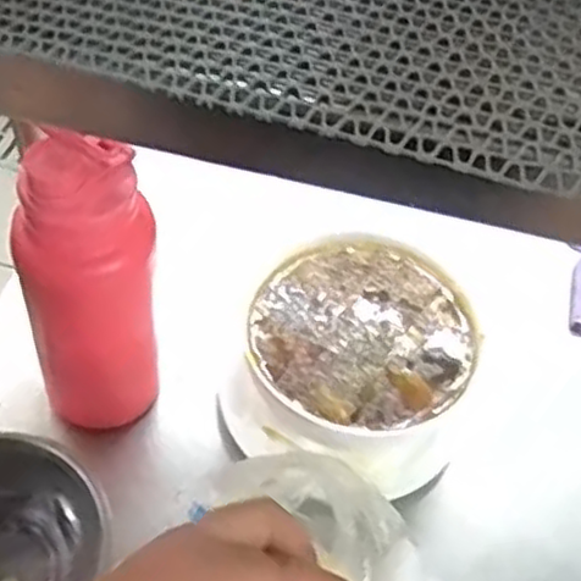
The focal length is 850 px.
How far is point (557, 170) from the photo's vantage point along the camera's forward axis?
237 mm

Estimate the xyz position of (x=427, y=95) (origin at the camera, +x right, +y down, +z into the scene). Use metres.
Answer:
(0.040, -0.057, 0.251)

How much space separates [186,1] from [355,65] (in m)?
0.061

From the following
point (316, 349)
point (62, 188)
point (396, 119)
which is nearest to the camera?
point (396, 119)

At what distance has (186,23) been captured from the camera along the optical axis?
26.6 centimetres

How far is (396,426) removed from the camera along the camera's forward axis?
1.933 ft

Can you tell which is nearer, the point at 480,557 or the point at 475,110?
the point at 475,110

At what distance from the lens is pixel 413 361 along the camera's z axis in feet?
2.053

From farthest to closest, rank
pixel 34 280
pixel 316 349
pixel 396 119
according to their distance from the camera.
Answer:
pixel 316 349, pixel 34 280, pixel 396 119

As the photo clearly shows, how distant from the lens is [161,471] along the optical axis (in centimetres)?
66.2

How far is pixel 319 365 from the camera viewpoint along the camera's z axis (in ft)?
2.015

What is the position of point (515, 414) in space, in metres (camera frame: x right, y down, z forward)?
(0.179, 0.098, 0.691)

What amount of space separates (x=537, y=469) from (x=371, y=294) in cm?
18.6

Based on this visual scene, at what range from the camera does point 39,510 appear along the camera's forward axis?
1.944ft

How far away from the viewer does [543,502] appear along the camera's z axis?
0.653 metres

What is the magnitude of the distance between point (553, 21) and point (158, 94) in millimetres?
130

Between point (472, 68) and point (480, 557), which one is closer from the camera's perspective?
point (472, 68)

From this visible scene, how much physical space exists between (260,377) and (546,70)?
0.393 m

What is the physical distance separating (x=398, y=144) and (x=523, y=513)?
47.5 centimetres

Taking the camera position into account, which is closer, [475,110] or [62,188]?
[475,110]

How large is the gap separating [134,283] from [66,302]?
45mm

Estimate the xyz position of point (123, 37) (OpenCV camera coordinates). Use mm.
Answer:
(-52, -79, 260)

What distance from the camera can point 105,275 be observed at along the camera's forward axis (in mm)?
506
